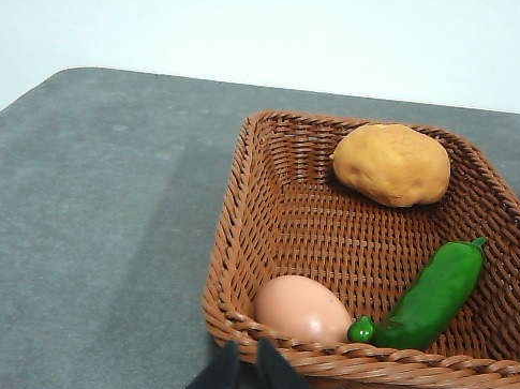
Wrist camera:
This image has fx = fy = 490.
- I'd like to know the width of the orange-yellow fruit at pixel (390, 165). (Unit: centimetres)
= 6.5
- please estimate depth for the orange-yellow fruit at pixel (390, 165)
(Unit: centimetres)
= 37.1
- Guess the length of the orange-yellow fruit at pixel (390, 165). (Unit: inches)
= 3.6
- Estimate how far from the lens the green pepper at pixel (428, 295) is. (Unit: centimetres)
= 27.5
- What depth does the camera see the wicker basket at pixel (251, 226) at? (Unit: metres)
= 0.301
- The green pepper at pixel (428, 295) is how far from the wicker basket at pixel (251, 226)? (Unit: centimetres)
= 11.0
